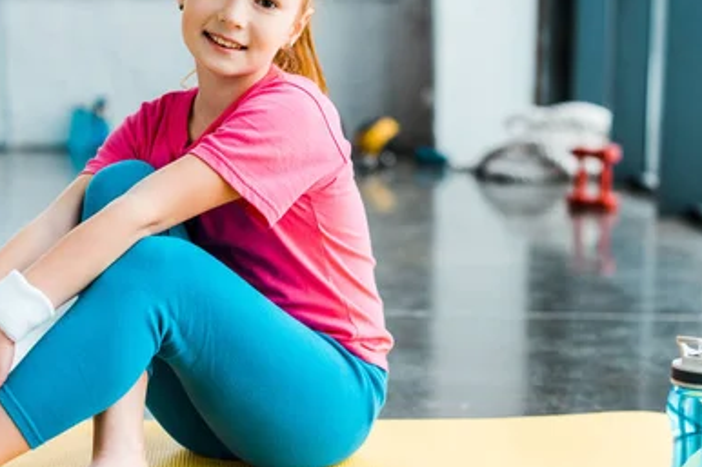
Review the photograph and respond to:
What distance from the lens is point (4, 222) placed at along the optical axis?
4.32 meters

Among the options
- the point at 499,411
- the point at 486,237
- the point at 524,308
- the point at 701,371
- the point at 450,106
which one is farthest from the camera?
the point at 450,106

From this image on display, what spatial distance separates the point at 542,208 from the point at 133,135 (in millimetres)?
3198

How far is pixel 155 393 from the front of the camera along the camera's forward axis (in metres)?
1.82

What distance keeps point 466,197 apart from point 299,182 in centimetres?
357

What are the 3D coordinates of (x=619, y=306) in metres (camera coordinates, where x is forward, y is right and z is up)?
(3.21, 0.60, -0.16)

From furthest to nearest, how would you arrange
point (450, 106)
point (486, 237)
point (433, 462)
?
point (450, 106), point (486, 237), point (433, 462)

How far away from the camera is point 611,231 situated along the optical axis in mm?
4357

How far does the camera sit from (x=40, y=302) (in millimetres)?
1490

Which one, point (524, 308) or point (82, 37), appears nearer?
point (524, 308)

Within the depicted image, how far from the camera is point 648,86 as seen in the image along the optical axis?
5.52 m

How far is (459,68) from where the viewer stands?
6261 mm

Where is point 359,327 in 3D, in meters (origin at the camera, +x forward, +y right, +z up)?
(1.78, 0.01, -0.12)

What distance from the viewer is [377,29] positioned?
700 centimetres

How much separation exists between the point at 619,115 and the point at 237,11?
13.4 feet

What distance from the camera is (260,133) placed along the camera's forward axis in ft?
5.29

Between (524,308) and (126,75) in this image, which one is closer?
(524,308)

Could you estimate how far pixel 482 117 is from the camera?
629cm

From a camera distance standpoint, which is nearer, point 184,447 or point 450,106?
point 184,447

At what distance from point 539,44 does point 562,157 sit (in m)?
0.84

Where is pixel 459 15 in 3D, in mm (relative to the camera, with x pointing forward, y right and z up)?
(6230, 475, 958)

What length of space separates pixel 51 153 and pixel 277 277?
5.12 m

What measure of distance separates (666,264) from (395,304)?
0.94 m
